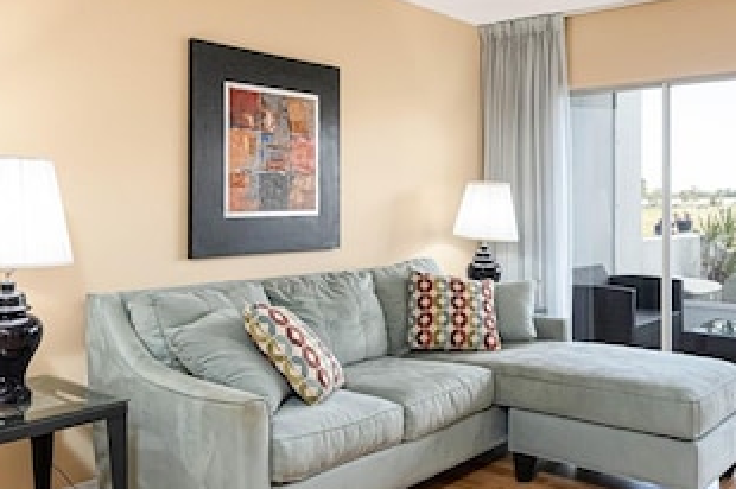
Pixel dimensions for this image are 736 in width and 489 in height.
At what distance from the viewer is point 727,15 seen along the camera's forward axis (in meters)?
4.26

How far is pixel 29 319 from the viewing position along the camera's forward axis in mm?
2609

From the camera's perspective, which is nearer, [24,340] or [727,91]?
[24,340]

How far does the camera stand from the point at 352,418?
2651 mm

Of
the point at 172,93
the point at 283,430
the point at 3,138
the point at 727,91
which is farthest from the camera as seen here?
the point at 727,91

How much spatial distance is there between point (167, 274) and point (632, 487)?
2.26 meters

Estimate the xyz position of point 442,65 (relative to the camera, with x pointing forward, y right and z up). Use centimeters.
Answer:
(498, 49, 115)

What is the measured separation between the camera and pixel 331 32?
419cm

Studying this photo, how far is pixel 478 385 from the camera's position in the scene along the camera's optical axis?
3233 mm

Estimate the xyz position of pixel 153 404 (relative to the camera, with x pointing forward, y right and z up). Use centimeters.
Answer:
(268, -73, -56)

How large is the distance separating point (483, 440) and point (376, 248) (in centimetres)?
153

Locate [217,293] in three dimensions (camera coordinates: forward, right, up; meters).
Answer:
(3.27, -0.62, -0.21)

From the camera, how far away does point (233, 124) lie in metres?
3.66

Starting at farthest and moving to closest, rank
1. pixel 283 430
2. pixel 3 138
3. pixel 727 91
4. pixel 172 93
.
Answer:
pixel 727 91 > pixel 172 93 > pixel 3 138 > pixel 283 430

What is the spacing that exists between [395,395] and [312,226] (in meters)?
1.33

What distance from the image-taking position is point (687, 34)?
4.43 m

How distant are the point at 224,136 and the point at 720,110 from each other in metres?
2.86

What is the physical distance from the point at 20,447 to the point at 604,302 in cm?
350

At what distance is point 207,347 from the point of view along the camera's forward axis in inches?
111

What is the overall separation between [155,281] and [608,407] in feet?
6.57

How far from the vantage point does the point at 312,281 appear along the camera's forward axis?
369 cm

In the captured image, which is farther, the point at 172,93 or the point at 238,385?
the point at 172,93

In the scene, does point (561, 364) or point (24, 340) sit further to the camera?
point (561, 364)
